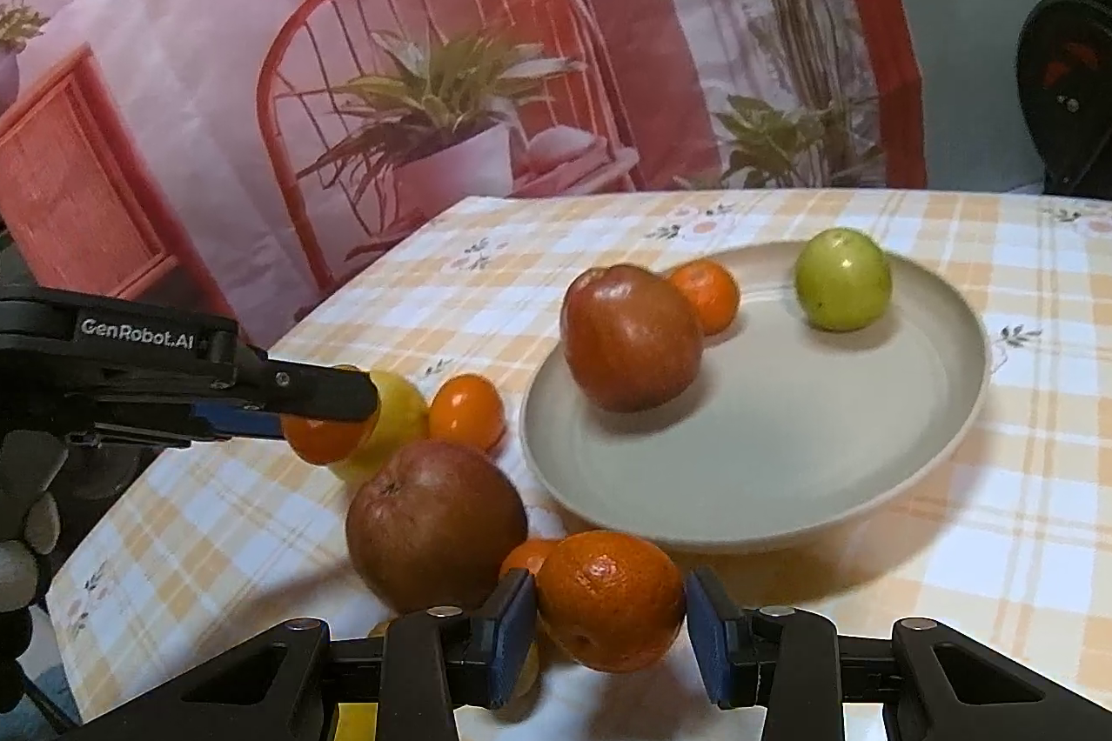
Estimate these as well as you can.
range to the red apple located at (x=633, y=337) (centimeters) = 26
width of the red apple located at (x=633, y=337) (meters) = 0.06
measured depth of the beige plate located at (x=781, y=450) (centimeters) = 25
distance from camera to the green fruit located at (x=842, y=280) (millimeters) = 263
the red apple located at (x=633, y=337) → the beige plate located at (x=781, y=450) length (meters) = 0.07
